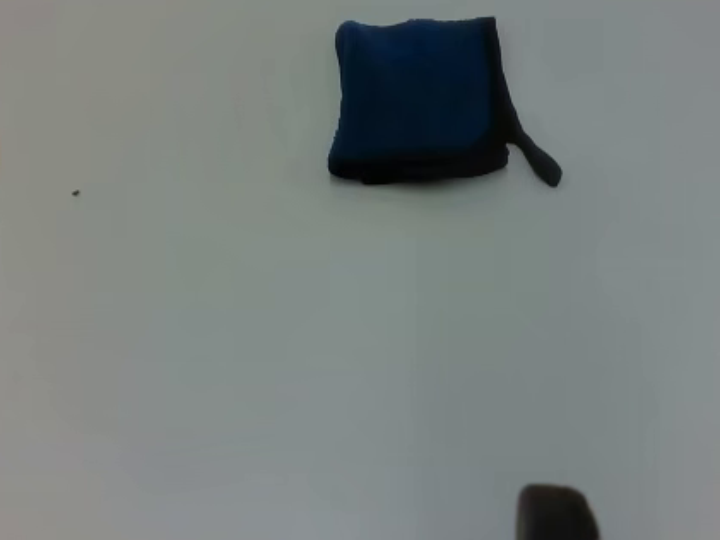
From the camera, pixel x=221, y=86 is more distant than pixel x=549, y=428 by 0.13 m.
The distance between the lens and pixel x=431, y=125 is 0.59 m.
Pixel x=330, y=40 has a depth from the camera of 0.65 m.
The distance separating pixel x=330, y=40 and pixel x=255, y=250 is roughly 0.16 m.
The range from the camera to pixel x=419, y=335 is 0.53 m.
